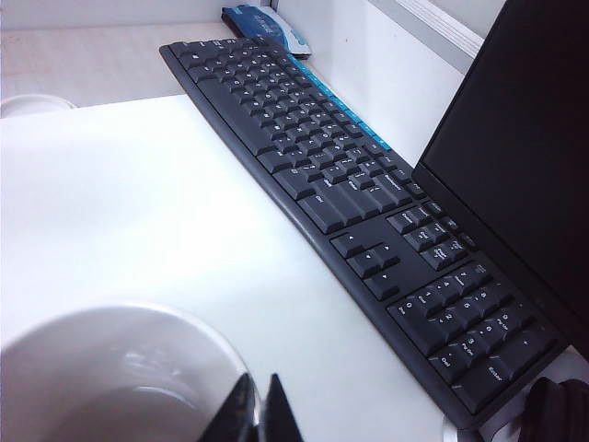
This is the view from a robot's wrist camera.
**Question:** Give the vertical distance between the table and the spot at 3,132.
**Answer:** Roughly 0 inches.

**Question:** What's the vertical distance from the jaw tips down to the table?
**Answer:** Roughly 6 inches.

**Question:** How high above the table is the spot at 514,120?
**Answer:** Roughly 6 inches.

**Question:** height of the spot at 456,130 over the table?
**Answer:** Roughly 5 inches.

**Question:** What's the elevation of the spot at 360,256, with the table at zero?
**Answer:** Roughly 1 inch.

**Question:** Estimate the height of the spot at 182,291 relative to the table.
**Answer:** Roughly 0 inches.

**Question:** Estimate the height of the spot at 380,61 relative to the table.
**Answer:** Roughly 1 inch.

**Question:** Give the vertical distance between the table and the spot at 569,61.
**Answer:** Roughly 7 inches.

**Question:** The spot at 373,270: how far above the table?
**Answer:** Roughly 1 inch.

